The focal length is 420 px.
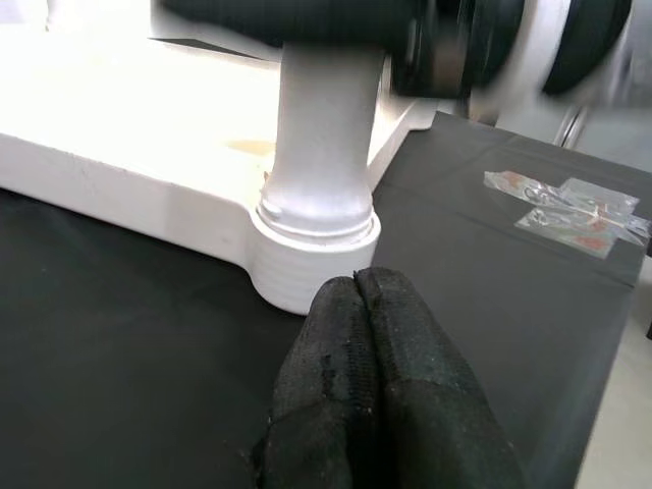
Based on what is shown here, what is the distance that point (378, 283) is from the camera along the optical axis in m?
0.08

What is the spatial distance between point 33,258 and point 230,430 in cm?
15.8

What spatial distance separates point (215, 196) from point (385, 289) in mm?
150

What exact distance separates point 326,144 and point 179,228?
0.11 m

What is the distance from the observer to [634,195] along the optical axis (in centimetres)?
41.4

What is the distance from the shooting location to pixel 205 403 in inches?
6.13

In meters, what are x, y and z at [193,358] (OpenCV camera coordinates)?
(-0.058, 0.048, 0.174)

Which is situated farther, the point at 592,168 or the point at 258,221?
the point at 592,168

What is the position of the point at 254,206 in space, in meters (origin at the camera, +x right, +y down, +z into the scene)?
(-0.038, -0.019, 0.207)

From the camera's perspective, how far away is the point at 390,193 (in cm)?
35.2

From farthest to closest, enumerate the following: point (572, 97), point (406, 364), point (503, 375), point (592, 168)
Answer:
point (592, 168)
point (503, 375)
point (572, 97)
point (406, 364)

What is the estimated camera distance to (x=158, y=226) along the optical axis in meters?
0.23

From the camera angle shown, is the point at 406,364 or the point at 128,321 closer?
the point at 406,364

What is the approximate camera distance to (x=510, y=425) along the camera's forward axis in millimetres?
165

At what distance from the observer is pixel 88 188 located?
0.23 meters

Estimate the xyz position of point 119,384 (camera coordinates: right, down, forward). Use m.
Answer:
(-0.081, 0.055, 0.159)

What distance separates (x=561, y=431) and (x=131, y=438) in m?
0.16

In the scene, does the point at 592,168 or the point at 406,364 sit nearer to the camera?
the point at 406,364

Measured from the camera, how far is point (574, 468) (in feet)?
0.50

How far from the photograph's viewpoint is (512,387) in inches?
7.17

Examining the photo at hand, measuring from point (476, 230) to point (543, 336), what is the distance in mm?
114

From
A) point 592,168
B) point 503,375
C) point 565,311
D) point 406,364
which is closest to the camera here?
point 406,364

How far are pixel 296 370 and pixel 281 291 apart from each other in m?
0.13
